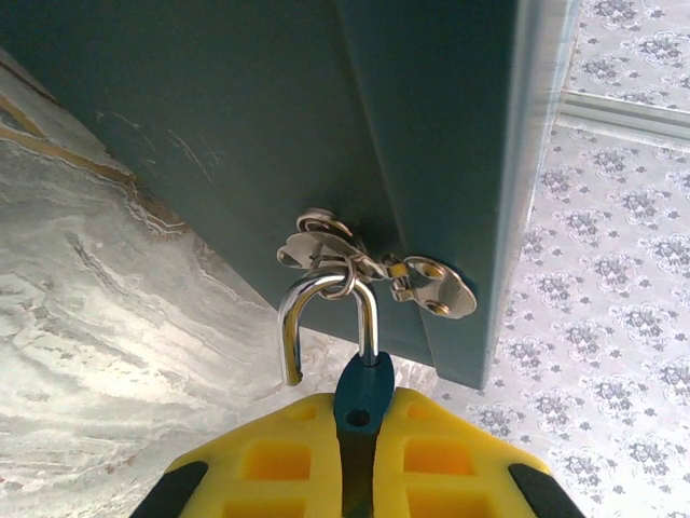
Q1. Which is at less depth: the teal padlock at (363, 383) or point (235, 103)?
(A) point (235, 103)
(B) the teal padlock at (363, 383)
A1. A

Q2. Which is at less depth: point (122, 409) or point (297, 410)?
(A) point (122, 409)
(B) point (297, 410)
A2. B

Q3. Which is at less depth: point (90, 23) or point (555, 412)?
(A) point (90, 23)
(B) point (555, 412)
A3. A

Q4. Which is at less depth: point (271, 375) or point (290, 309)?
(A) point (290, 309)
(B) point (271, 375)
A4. A

